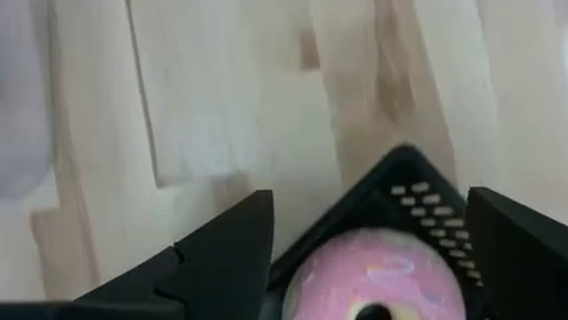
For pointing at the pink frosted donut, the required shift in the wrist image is down.
